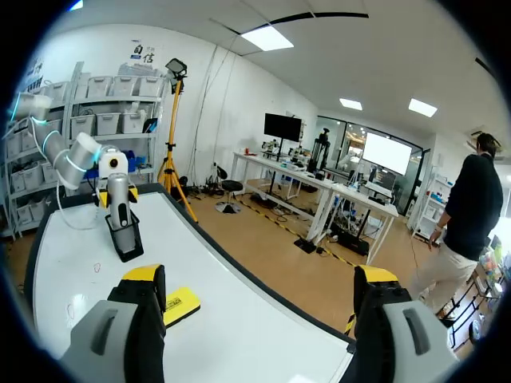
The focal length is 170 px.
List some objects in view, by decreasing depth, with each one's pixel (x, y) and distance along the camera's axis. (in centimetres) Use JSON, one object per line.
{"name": "black monitor", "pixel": [287, 128], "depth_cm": 235.0}
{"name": "black stool", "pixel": [230, 187], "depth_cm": 209.5}
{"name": "white desk", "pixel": [318, 221], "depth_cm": 188.8}
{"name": "white projection screen", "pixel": [378, 150], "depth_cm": 159.0}
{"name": "white storage bin", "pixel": [132, 123], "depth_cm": 130.1}
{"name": "white storage bin", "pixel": [150, 86], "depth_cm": 124.8}

